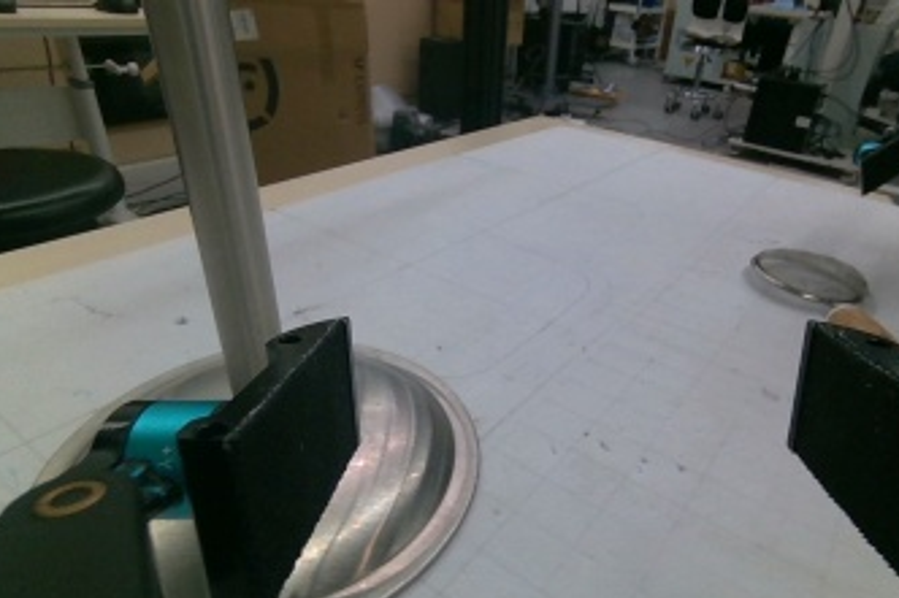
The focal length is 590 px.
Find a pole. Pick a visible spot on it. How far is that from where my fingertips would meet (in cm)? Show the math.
Where the fingertips would meet: pixel (567, 363), depth ~ 11.4 cm
Pole: pixel (220, 204), depth ~ 15.6 cm
Forward = object depth - fingertip depth = 15.6 - 11.4 = 4.2 cm
Right of the fingertips ~ -8.9 cm
Down from the fingertips ~ -4.0 cm
Total distance = sqrt(forward**2 + right**2 + down**2) = sqrt(4.2**2 + (-8.9)**2 + (-4.0)**2) = 10.6 cm
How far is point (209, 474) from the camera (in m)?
0.065
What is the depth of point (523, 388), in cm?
26.5
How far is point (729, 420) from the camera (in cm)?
25.7
